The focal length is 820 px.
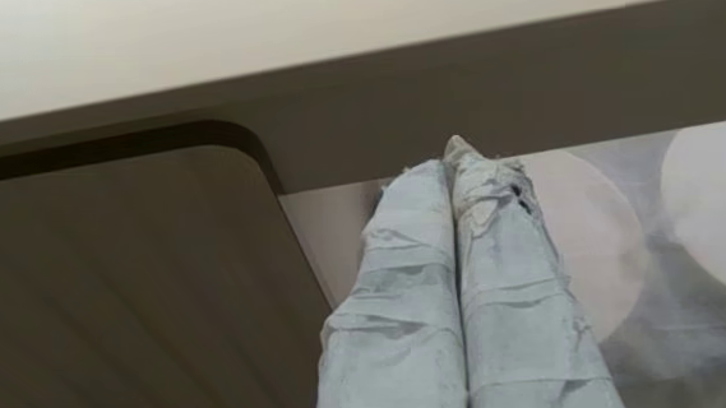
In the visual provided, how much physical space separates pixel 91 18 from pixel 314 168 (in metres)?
0.13

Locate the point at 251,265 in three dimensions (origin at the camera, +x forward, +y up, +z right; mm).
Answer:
(481, -37, -65)

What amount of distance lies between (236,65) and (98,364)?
0.989 feet

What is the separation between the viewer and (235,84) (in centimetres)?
36.5

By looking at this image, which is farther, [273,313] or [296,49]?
[273,313]

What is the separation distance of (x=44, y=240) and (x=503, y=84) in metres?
0.26

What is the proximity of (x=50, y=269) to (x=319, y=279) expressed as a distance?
15.6 centimetres

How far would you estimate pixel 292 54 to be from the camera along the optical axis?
0.36 m

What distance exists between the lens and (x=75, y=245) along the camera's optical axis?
0.46 m

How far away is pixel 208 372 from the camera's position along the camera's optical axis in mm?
593

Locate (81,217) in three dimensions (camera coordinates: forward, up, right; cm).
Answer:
(43.4, -0.8, -14.8)

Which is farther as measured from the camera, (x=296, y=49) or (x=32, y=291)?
(x=32, y=291)

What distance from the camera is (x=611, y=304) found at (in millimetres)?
716

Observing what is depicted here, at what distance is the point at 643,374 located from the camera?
2.286ft

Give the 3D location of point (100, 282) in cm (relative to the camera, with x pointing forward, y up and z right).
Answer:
(48.6, -4.7, -15.5)

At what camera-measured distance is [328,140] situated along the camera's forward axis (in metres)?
0.40

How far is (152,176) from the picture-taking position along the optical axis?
0.41 meters

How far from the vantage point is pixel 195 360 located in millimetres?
577

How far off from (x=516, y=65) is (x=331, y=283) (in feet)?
0.67

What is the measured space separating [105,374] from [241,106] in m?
0.29
